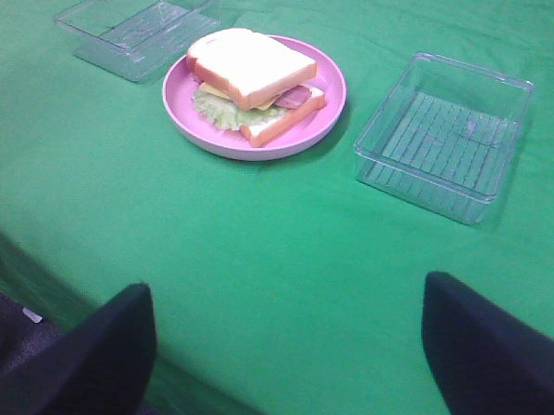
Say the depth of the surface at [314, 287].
39.5 cm
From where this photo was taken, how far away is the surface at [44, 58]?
59.8 cm
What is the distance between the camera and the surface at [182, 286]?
39.6 cm
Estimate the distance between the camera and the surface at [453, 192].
40.9 cm
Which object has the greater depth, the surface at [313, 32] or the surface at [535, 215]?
the surface at [313, 32]
